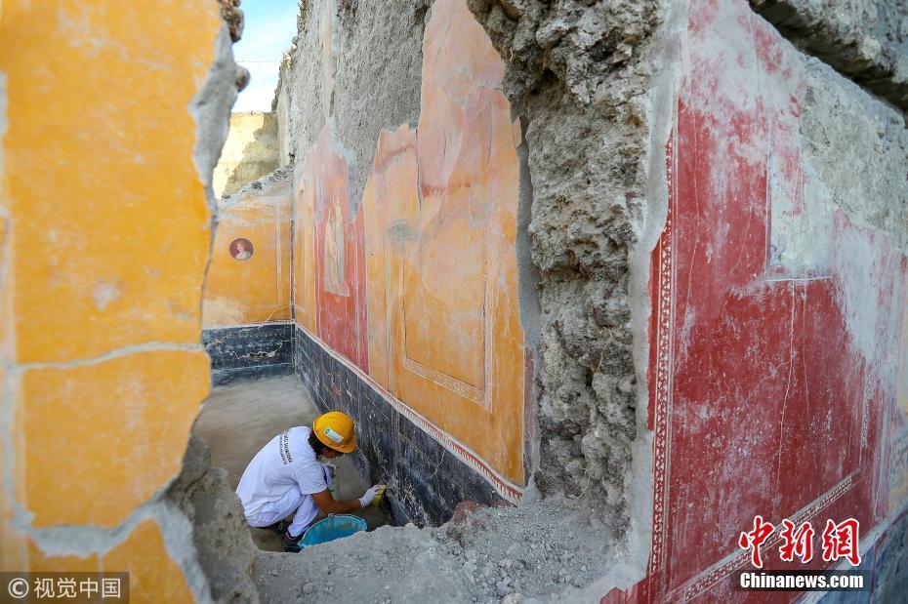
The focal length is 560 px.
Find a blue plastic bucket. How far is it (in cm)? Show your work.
Position in the image: (332, 530)
Edges: (300, 540), (364, 520)
Size in the image = √((364 - 300)² + (540 - 520)²) = 67 px
True size ≈ 33.0 cm
Distance = focal length · true size / size in the image = 560 · 33.0 / 67 = 275.8 cm
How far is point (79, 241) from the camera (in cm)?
112.7
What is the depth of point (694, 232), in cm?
157.7
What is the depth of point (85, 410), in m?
1.14
